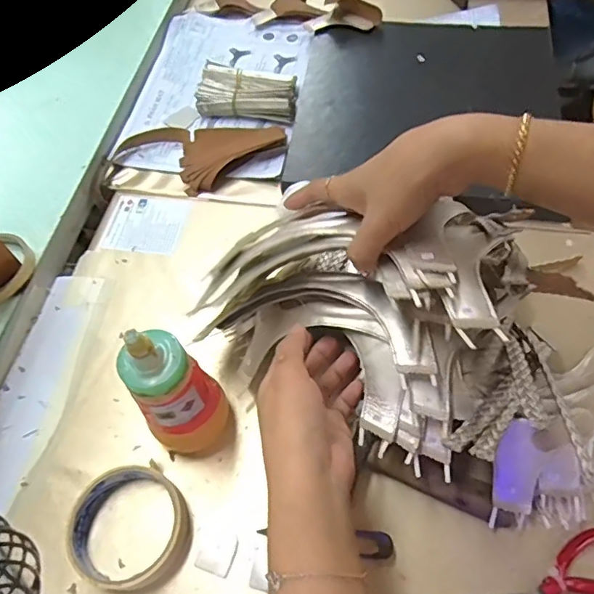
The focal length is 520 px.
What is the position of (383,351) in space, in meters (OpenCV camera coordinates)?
(0.064, 0.040, 0.390)

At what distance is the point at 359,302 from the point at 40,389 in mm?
307

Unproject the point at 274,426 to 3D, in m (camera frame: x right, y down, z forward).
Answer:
(-0.014, 0.077, 0.312)

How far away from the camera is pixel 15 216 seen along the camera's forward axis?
55.6 cm

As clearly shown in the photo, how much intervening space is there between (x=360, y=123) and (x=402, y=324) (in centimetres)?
32.1

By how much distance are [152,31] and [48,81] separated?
0.156 meters

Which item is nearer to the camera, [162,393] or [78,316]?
[162,393]

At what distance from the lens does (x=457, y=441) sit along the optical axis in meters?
0.343

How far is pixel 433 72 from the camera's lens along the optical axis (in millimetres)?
662

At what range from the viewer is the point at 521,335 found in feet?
1.364

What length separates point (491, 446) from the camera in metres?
0.345

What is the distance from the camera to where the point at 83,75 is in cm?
68.1

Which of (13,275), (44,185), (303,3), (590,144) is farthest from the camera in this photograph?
(303,3)

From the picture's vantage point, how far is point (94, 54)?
708 mm

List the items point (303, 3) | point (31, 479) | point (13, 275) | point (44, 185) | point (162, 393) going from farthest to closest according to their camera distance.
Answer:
point (303, 3) > point (44, 185) > point (13, 275) > point (31, 479) > point (162, 393)

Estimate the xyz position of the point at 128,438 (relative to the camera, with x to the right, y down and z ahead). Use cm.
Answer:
(-14.6, 12.2, 45.4)

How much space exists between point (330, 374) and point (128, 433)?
0.188m

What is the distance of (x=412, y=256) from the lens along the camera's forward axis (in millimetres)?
351

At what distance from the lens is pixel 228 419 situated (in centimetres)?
45.5

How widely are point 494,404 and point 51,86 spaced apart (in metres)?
0.659

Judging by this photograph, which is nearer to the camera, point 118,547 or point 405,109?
point 118,547

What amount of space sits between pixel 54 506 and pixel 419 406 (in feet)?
1.005

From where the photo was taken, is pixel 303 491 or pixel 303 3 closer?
pixel 303 491
